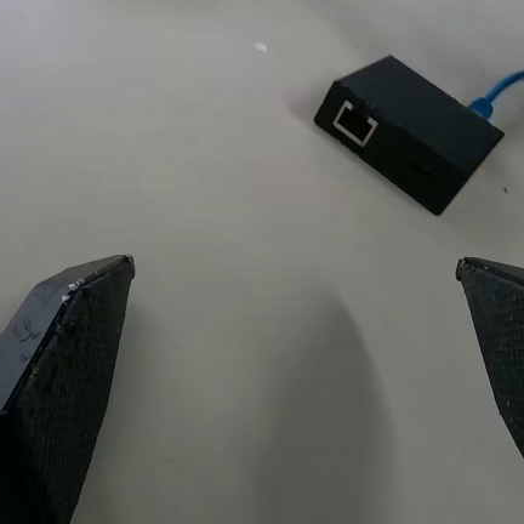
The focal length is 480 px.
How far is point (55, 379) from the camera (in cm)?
6.5
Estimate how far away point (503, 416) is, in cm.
8.2
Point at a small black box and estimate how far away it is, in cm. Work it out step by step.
Pixel: (386, 112)
Edges: (343, 78), (470, 174)
Size in pixels = √((470 − 343)² + (174 − 78)²) = 159 px
True size ≈ 5.3 cm
Depth = focal length × true size ÷ size in pixels = 480 × 5.3 ÷ 159 = 16.0 cm
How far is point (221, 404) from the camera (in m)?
0.100
